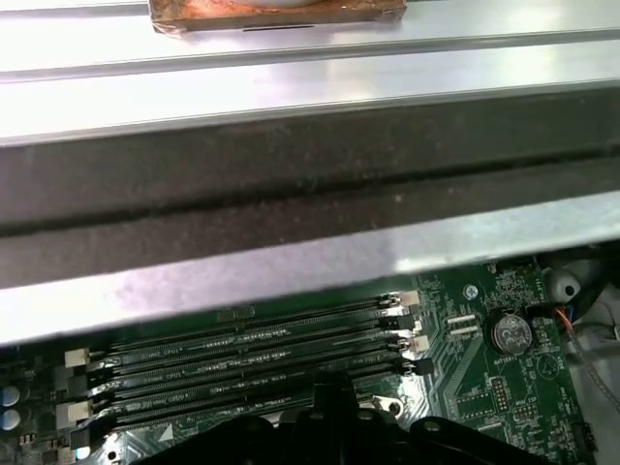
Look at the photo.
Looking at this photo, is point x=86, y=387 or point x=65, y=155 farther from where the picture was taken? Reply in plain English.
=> The more distant is point x=86, y=387.
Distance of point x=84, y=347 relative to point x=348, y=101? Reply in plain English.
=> Just about 19.0 centimetres.
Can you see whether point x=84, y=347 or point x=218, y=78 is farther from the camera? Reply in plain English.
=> It's point x=218, y=78.
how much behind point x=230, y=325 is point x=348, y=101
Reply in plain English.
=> Point x=348, y=101 sits 5.6 centimetres further back.
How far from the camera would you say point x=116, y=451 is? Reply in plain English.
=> 16.2 centimetres.
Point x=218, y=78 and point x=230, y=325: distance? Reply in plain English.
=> Close to 14.5 centimetres.
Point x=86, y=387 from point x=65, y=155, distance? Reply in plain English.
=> About 14.7 centimetres apart.
